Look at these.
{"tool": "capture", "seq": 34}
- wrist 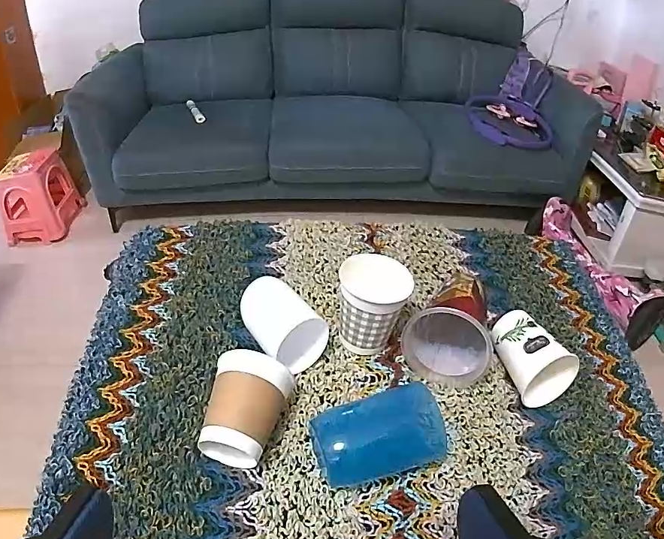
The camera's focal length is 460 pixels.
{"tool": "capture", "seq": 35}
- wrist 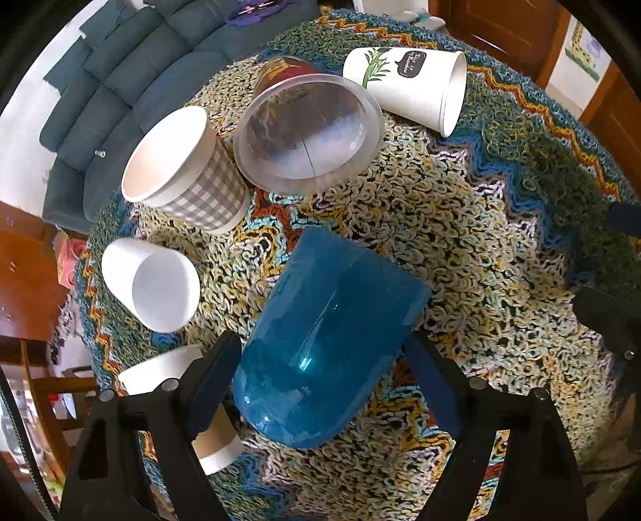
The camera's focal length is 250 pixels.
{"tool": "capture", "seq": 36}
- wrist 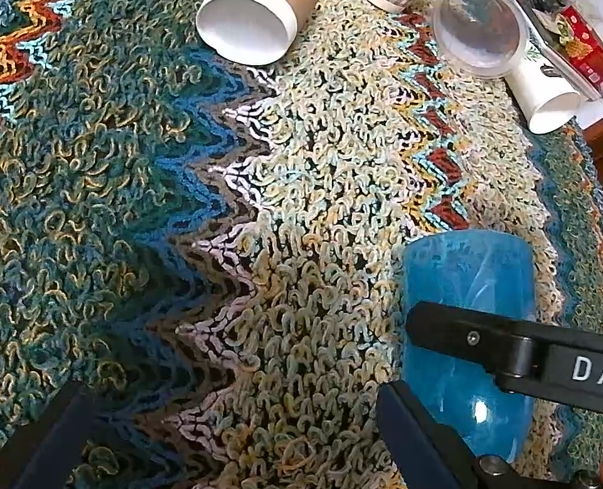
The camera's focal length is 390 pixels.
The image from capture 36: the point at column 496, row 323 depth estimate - 10.9 cm
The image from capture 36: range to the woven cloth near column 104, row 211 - 14.8 cm
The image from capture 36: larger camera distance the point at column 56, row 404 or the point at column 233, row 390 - The point at column 233, row 390
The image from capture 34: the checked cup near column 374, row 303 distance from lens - 41.1 cm
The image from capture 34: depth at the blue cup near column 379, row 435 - 33.4 cm
